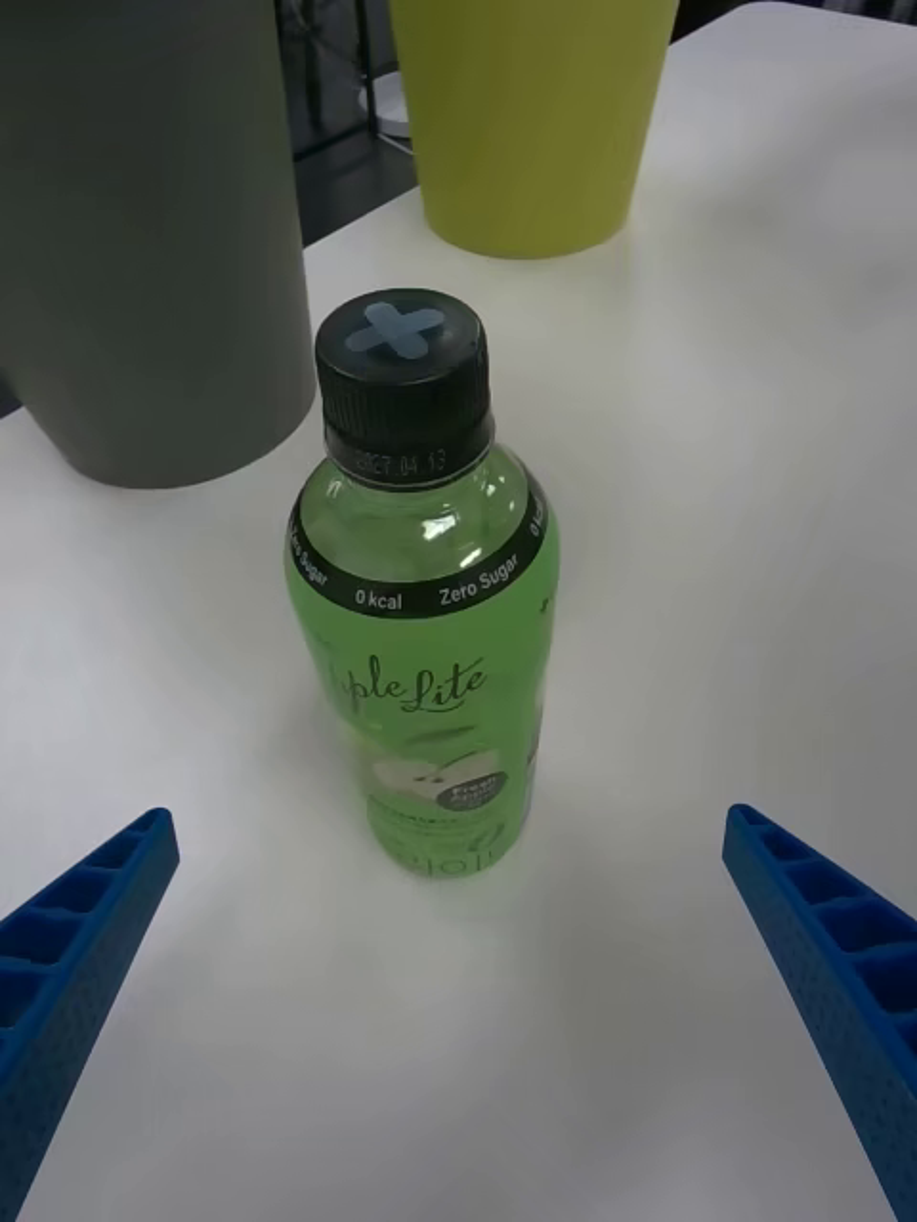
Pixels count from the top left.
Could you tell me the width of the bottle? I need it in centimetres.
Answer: 5.9 cm
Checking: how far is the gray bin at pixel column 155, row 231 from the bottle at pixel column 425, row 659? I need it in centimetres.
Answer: 24.7 cm
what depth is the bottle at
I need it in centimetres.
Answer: 15.5 cm
